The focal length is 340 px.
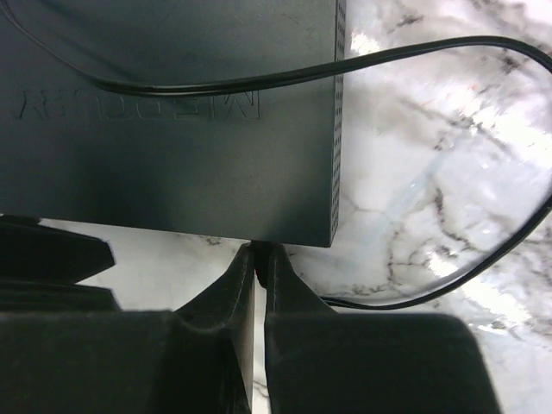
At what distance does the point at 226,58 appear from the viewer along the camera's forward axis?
4.14 inches

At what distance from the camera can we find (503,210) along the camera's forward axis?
0.121 m

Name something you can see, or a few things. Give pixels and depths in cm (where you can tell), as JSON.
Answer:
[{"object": "switch", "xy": [172, 147], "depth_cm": 12.0}, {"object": "small dark plug", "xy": [261, 251], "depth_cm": 13.7}, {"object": "thin black cord", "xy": [414, 52]}]

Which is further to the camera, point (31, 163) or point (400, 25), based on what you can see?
point (31, 163)

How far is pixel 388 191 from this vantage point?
0.428 feet

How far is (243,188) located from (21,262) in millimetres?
86

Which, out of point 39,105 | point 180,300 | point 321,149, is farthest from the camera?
point 180,300

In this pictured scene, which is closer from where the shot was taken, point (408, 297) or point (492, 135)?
point (492, 135)

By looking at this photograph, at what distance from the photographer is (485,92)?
0.111 meters

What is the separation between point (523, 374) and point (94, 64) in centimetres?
20.4

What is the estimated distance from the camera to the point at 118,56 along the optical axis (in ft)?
0.374

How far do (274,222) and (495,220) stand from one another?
0.081 meters

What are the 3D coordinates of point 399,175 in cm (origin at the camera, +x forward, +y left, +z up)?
(12.7, -4.6, 1.3)

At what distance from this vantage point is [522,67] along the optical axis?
10.7cm

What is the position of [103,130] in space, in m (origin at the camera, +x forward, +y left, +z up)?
(0.125, 0.065, 0.029)

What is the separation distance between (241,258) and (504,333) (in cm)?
11.0

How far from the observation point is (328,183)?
0.111 m

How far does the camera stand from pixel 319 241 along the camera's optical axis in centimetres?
11.8
